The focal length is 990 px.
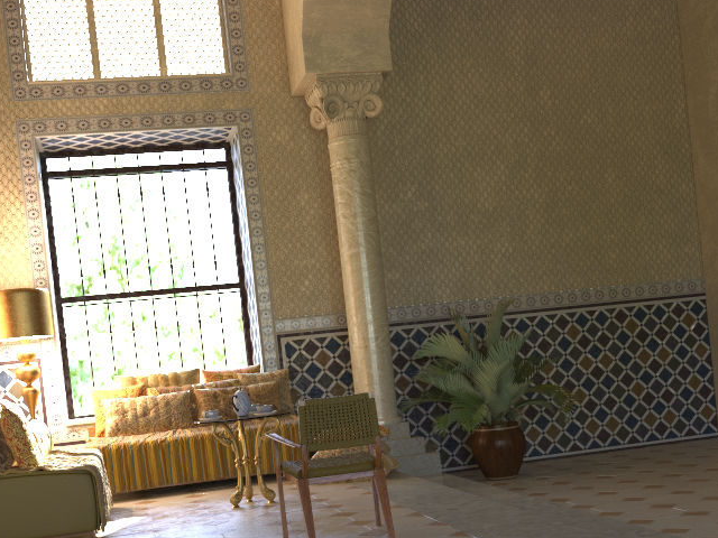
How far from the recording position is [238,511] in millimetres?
10258

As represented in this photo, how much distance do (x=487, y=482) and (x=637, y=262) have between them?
469cm

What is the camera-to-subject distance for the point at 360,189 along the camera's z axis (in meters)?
13.8

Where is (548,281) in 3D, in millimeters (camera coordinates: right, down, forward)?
(2888, 209, 15354)

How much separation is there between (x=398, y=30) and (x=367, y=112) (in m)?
1.89

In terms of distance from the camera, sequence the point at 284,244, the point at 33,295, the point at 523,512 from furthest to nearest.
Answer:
the point at 284,244 > the point at 33,295 > the point at 523,512

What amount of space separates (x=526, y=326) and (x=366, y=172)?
354cm

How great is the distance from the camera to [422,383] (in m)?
14.7

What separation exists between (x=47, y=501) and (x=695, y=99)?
11.8 m

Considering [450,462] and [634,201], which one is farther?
[634,201]

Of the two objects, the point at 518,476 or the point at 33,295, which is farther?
the point at 518,476

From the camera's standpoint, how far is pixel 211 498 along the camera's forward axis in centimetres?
1163

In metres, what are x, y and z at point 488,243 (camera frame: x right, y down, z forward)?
(1.95, -0.37, 15.18)

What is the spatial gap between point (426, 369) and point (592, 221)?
384cm

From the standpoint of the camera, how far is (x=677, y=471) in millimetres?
12546

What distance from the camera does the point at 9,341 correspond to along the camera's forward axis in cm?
1337

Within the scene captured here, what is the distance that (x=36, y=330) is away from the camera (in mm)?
12429

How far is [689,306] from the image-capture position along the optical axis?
15888 millimetres

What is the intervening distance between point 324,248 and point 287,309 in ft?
3.47

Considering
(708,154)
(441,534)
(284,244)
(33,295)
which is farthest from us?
(708,154)

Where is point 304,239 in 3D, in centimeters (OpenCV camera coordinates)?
(-79, -42, 1452)

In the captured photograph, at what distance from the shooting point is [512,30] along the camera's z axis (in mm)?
15662

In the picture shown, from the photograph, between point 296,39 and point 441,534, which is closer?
point 441,534
